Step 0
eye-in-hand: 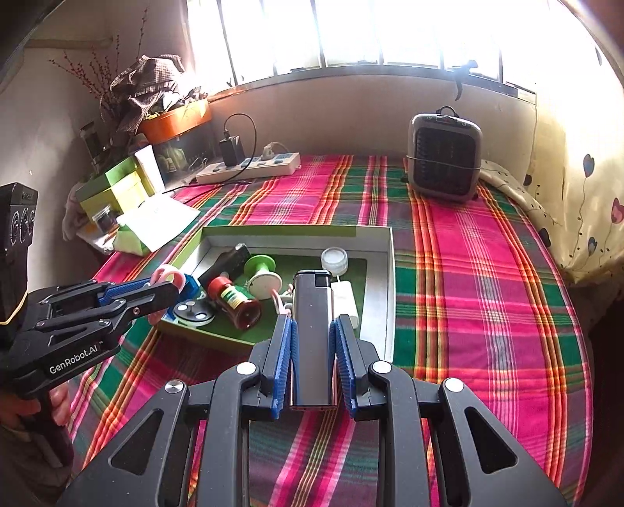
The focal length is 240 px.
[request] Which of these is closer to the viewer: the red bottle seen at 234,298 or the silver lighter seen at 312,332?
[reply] silver lighter
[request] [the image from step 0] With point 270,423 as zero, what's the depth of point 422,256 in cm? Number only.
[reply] 10.6
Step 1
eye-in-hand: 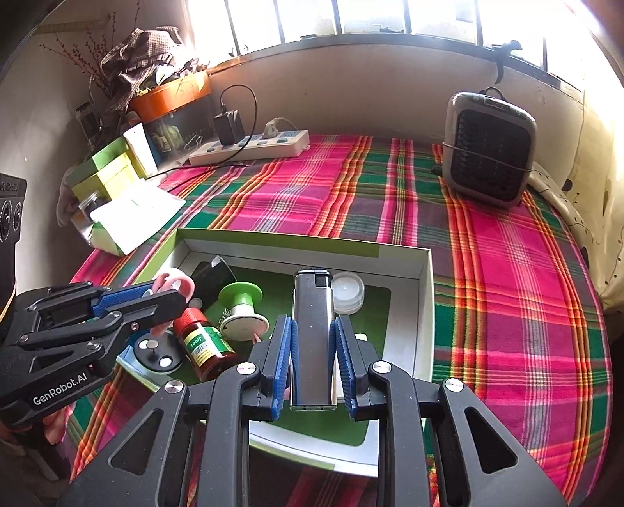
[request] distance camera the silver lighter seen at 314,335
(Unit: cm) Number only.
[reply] 11.6
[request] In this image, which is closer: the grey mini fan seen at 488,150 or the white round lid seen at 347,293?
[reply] white round lid
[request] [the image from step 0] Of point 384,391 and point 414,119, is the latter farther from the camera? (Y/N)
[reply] Y
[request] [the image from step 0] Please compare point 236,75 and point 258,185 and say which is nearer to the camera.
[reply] point 258,185
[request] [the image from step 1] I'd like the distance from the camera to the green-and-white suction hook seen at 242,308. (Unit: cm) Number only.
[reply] 15.8
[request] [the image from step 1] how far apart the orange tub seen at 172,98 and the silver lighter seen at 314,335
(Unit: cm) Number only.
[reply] 63.1
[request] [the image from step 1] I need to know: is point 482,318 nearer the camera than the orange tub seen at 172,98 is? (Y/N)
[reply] Y
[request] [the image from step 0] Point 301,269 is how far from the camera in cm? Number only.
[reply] 26.5
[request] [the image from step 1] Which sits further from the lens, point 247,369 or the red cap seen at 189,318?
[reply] red cap seen at 189,318
